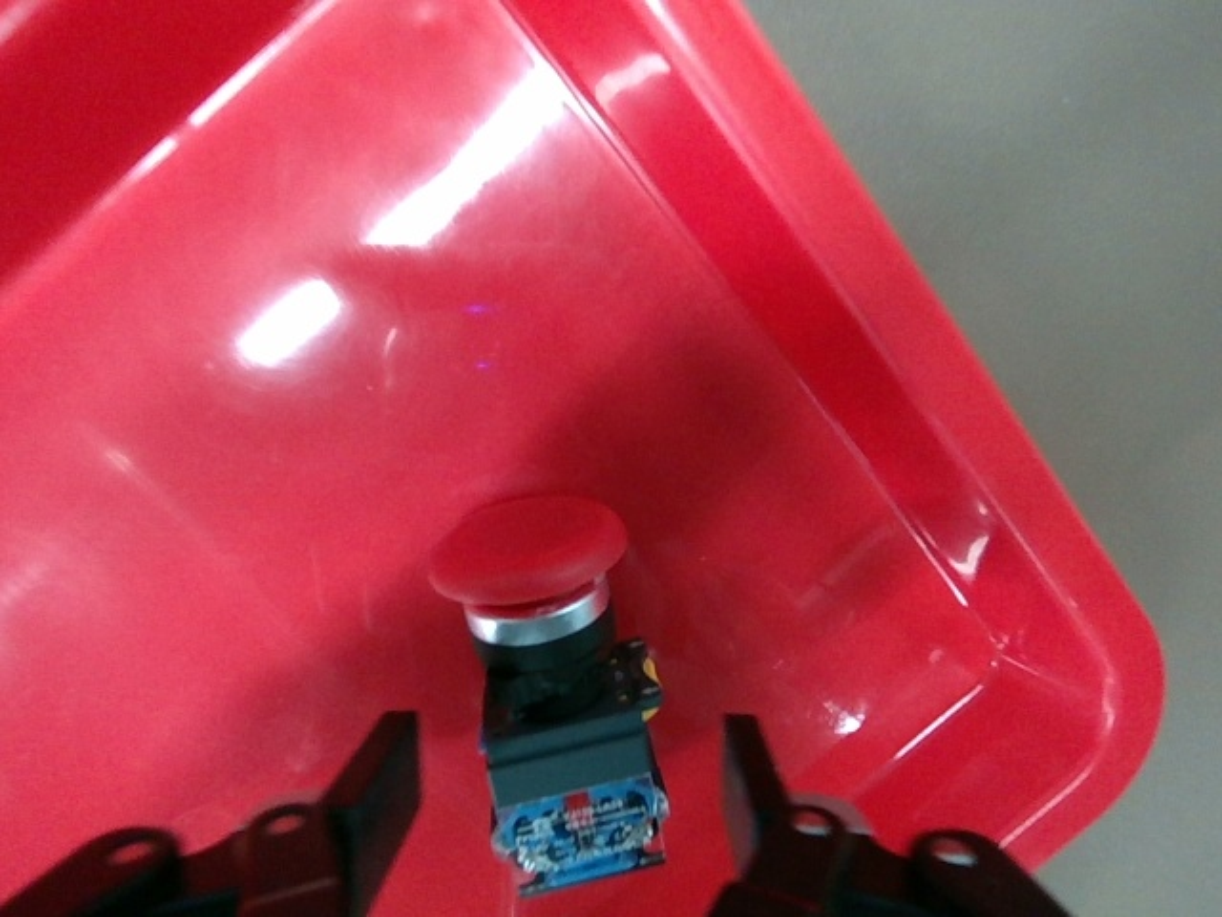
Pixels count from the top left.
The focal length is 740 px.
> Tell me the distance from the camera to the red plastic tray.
5.7 inches.
